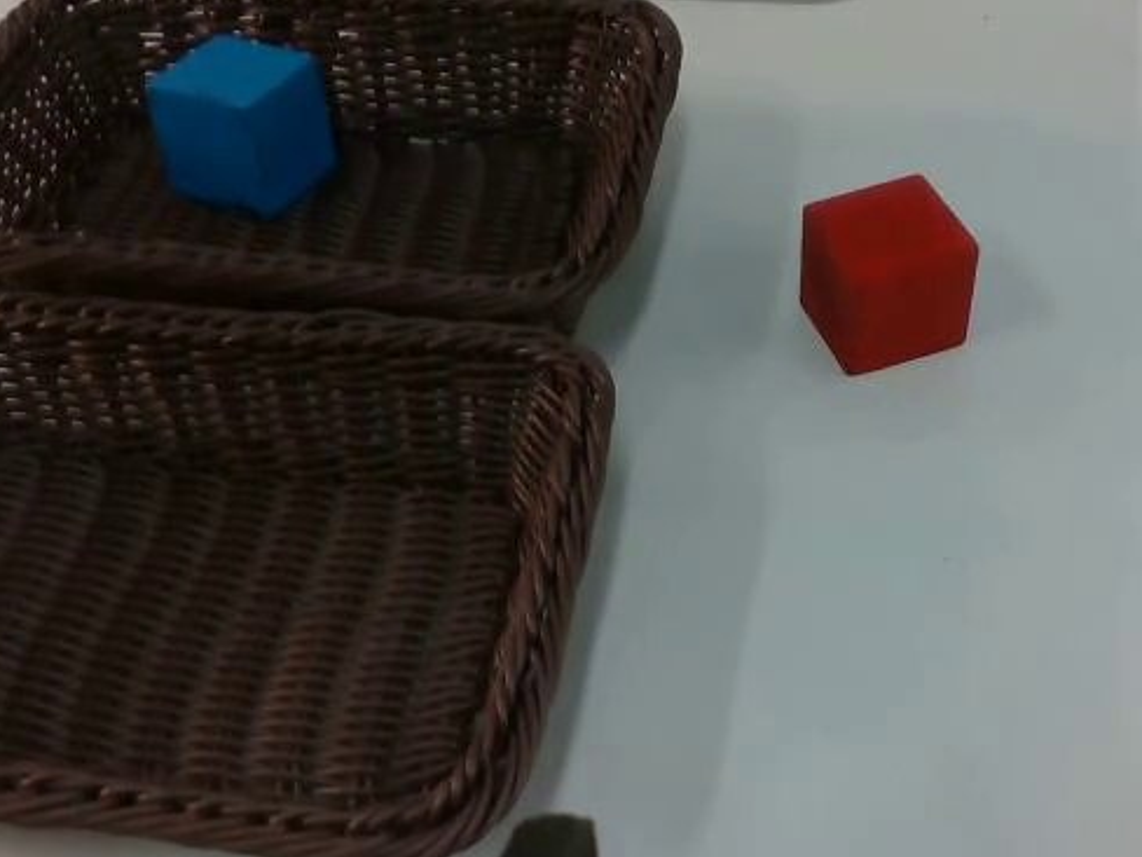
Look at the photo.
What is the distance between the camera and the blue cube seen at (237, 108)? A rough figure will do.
around 56 cm

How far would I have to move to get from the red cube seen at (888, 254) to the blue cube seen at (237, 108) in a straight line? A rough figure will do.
around 26 cm

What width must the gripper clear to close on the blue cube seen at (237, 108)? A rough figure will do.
around 7 cm

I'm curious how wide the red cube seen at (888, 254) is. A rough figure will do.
around 7 cm

